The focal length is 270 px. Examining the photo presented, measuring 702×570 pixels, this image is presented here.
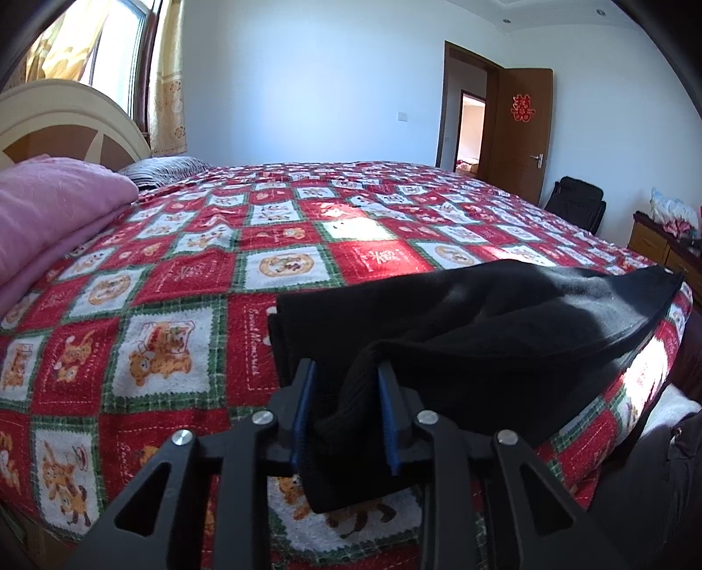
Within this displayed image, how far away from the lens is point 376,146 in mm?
2210

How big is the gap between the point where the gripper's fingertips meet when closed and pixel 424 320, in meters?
0.068

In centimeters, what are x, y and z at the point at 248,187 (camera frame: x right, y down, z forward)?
(-23.7, -28.1, 60.2)

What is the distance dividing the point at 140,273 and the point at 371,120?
2.491 metres

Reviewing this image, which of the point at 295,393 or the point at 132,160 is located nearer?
the point at 295,393

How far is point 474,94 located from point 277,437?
548.9 cm

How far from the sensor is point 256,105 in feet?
5.672

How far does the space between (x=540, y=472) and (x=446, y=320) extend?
0.418 ft

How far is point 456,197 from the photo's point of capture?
25.62 inches

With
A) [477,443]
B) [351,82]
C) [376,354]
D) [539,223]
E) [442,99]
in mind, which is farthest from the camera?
[442,99]

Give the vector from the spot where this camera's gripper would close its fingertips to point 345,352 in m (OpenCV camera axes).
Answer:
(0.002, -0.006, 0.015)

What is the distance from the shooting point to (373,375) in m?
0.107

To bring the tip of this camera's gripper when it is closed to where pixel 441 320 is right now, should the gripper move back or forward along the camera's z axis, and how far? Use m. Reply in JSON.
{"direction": "forward", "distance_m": 0.036}

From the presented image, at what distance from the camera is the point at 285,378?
140 millimetres

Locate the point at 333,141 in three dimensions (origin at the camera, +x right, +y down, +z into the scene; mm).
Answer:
(-80, -1404, 2100)

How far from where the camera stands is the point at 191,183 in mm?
709

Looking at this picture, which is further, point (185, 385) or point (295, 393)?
point (185, 385)

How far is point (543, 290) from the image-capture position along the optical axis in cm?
20.1

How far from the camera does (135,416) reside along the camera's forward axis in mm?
111

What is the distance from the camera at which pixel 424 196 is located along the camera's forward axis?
2.122ft

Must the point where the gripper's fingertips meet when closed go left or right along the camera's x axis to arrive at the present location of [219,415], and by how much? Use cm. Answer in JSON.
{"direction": "left", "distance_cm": 6.7}

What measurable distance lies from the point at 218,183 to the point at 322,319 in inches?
29.20

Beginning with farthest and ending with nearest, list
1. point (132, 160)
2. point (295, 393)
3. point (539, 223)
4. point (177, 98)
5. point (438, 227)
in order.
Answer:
point (177, 98)
point (132, 160)
point (539, 223)
point (438, 227)
point (295, 393)

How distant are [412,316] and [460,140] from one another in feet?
16.812

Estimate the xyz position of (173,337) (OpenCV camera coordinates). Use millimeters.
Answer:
(-116, 27, 157)

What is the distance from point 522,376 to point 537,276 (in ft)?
0.476
